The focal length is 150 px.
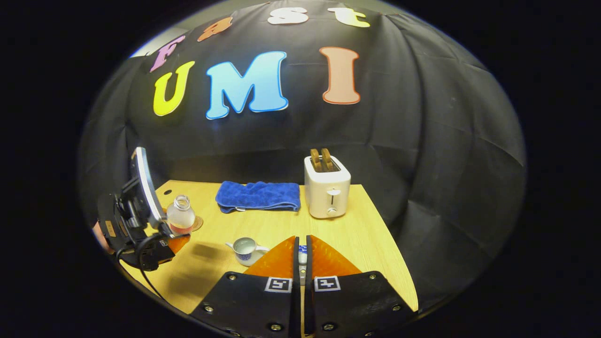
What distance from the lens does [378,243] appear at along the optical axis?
0.326 metres

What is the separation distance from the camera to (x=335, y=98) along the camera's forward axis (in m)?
0.508

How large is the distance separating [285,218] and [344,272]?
0.419 m

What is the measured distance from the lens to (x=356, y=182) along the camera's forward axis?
0.674m

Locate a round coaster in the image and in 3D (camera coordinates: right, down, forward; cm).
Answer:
[197,222], at (-37.4, 20.2, 41.8)

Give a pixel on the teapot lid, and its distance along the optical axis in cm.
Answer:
[303,256], 10.1 cm

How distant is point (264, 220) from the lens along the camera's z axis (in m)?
0.465

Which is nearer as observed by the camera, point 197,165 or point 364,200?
point 364,200

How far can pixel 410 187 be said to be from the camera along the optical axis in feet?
1.627

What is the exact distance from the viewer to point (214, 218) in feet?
1.489

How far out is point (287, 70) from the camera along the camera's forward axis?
445 mm

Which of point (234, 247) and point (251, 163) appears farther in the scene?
point (251, 163)

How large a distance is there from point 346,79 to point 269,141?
42.8 cm

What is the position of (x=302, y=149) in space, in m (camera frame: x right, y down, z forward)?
(0.004, -0.112, 0.606)

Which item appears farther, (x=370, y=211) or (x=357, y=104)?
(x=357, y=104)

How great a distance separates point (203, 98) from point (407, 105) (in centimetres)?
85.8

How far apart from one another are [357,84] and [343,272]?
2.153 ft

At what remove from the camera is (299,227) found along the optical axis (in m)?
0.434

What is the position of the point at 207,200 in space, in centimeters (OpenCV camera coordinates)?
(-41.0, 13.6, 55.7)
